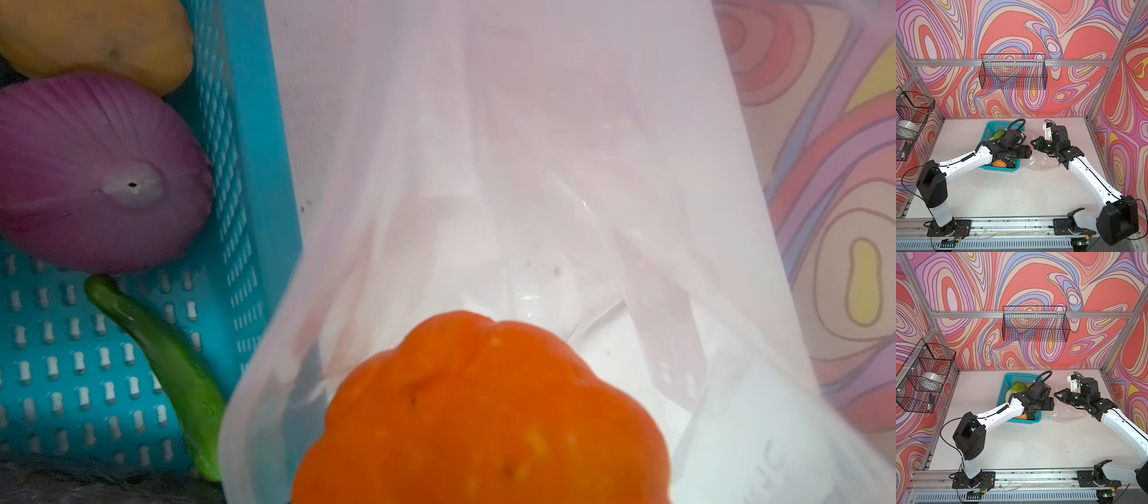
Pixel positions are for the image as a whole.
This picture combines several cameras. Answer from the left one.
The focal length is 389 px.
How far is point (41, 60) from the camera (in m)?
0.153
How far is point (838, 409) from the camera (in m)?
0.486
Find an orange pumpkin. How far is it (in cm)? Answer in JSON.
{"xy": [482, 475], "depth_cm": 6.2}
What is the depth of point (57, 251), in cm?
14.5
